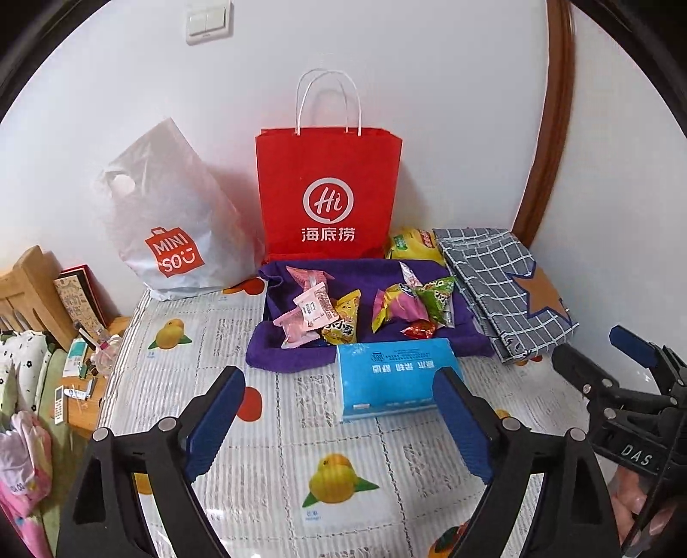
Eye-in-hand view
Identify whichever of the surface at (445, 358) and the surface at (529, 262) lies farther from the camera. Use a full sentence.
As for the surface at (445, 358) and the surface at (529, 262), the farther away is the surface at (529, 262).
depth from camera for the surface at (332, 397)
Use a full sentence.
The image puts the surface at (332, 397) at a depth of 33.3 cm.
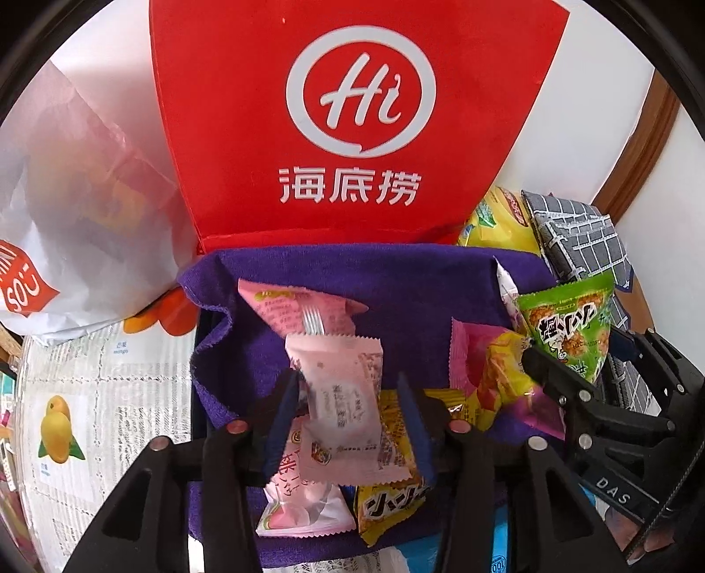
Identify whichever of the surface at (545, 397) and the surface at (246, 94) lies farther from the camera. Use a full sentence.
As for the surface at (545, 397) and the surface at (246, 94), the farther away is the surface at (545, 397).
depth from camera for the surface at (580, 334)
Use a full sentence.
The image puts the surface at (580, 334) at a depth of 13.7 cm.
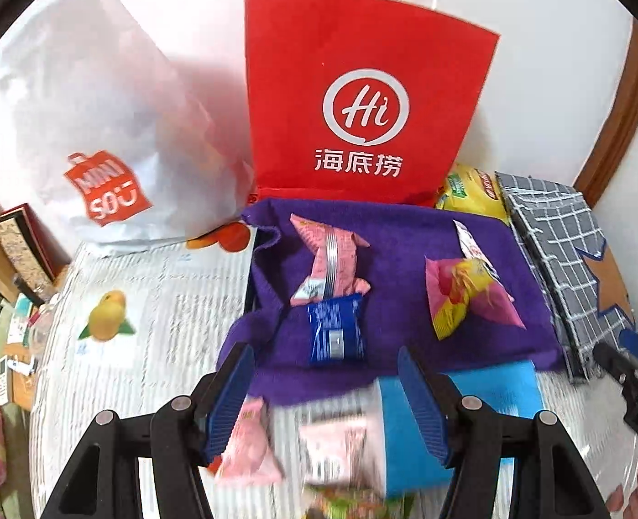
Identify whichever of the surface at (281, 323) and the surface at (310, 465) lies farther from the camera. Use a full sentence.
As for the surface at (281, 323) and the surface at (310, 465), the farther away is the surface at (281, 323).
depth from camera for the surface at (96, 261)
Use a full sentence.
The image puts the surface at (96, 261) at a depth of 29.3 cm.
